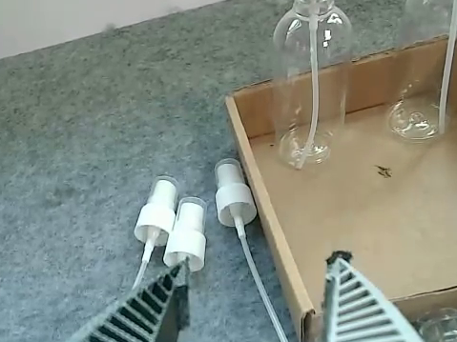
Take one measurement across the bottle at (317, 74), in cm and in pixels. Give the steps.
Physical size ~ 3.9 cm
Edges: (274, 74), (346, 74)
Size in the image = 346 - 274 = 72 px
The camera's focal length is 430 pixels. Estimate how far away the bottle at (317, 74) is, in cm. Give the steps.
Depth = focal length * physical size / size in the image = 430 * 3.9 / 72 = 23.3 cm
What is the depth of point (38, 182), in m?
0.316
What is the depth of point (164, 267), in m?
0.256
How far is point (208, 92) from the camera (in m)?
0.342
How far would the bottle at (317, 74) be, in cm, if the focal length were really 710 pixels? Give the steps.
Depth = focal length * physical size / size in the image = 710 * 3.9 / 72 = 38.5 cm
